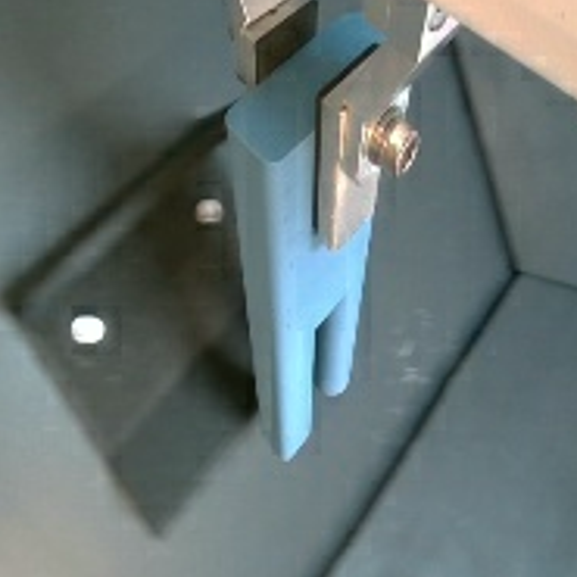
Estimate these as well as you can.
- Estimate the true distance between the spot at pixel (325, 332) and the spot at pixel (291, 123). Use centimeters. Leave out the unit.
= 9.5
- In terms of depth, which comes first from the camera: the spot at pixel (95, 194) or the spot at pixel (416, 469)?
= spot at pixel (95, 194)
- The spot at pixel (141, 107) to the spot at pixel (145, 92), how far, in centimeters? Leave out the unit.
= 0.6
